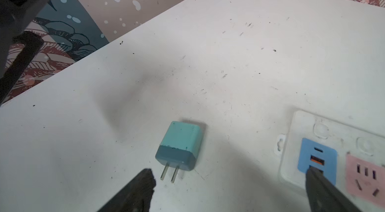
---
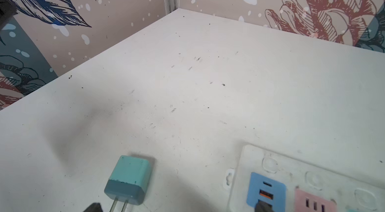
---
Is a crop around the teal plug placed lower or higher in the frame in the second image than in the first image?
lower
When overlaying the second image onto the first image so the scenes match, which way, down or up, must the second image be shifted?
up
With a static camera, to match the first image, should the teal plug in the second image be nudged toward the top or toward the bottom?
toward the top
